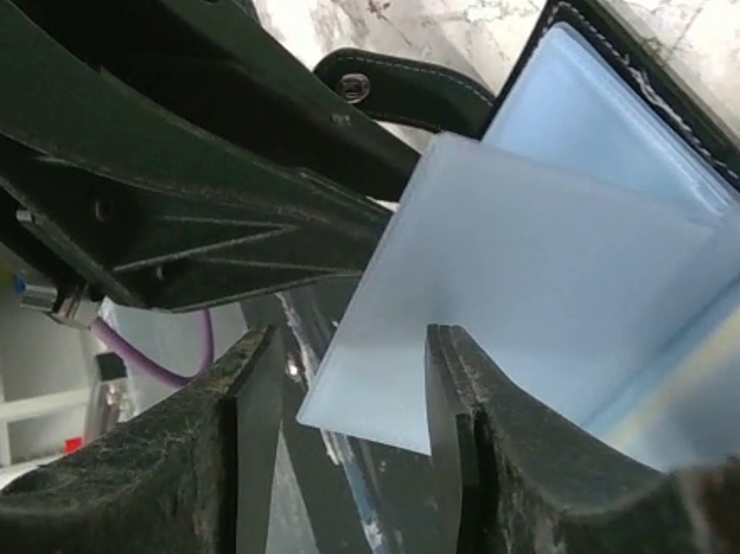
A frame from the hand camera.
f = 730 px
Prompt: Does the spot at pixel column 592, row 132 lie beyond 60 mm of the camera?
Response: Yes

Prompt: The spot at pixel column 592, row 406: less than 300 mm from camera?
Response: Yes

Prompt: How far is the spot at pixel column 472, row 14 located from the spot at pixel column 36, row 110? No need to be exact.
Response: 119 mm

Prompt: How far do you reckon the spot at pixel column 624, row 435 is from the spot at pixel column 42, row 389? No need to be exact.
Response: 2184 mm

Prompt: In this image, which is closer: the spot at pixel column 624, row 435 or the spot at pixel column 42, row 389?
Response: The spot at pixel column 624, row 435

